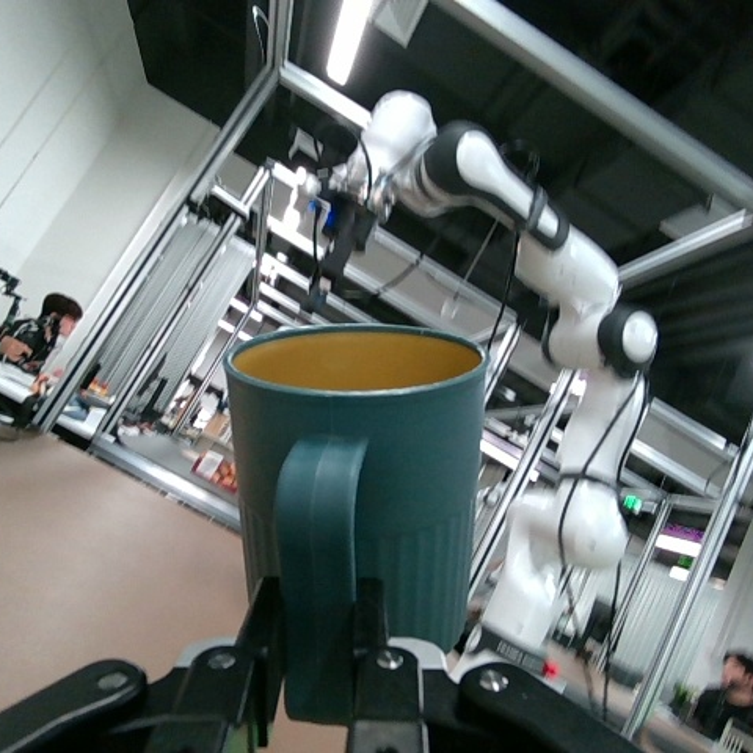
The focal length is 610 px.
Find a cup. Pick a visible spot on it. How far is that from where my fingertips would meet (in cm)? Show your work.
Where the fingertips would meet: pixel (319, 613), depth ≈ 16.4 cm
Cup: pixel (358, 416), depth ≈ 14.0 cm
Ahead = object depth - fingertip depth = 14.0 - 16.4 = -2.4 cm
Right of the fingertips ≈ 1.0 cm
Down from the fingertips ≈ -5.5 cm
Straight-line distance = √(ahead² + right² + down²) = √((-2.4)² + 1.0² + (-5.5)²) = 6.1 cm
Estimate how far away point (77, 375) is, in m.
1.485
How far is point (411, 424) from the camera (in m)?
0.143
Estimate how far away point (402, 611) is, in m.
0.156
